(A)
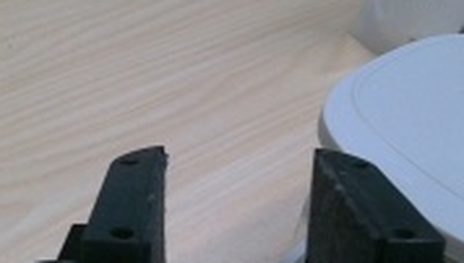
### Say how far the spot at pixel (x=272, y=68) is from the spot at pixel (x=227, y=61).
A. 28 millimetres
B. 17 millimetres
A.

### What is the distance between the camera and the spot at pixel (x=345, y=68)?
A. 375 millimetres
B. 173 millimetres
A.

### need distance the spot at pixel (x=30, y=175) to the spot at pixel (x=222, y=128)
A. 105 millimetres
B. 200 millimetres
A.

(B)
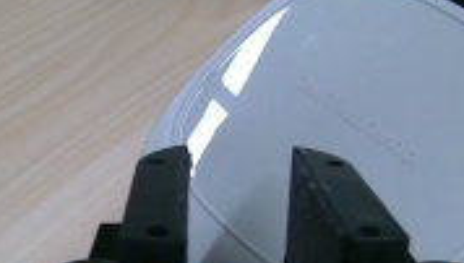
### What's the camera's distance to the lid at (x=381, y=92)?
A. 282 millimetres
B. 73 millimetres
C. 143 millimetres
C.

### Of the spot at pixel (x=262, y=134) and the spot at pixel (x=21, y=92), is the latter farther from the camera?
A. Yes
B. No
A.

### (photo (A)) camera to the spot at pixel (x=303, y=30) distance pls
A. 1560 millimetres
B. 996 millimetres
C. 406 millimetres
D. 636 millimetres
C.

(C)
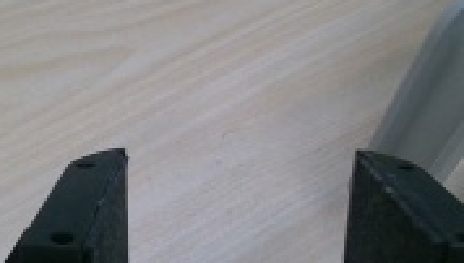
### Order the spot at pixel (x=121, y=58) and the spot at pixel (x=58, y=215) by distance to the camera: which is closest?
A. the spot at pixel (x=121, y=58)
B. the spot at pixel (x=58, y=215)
B.

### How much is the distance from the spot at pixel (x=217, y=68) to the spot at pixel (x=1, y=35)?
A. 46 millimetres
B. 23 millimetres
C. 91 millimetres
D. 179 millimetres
C.

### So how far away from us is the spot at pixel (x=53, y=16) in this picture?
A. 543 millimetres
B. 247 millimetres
B.

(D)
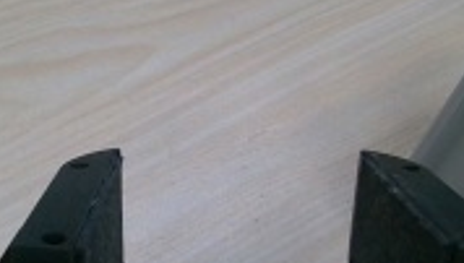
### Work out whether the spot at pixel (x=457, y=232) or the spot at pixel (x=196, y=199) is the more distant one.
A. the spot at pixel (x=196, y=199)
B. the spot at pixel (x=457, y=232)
A.

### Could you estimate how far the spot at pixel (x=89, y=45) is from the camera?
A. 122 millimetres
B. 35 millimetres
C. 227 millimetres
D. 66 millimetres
C.

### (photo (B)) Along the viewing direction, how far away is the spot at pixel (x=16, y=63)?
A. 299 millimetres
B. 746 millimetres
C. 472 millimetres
A.

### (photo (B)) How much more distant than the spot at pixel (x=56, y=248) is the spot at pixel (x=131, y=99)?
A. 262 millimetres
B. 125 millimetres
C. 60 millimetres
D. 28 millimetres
C.

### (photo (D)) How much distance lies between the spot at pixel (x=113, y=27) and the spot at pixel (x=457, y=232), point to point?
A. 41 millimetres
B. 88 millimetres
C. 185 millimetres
C.

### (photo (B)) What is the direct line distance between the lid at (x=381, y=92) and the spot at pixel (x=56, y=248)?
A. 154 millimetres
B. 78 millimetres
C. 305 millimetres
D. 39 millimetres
A.

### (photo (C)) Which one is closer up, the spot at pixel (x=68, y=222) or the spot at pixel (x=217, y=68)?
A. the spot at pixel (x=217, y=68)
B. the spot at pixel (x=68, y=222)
B.

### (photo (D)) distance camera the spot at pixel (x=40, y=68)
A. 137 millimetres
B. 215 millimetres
B.

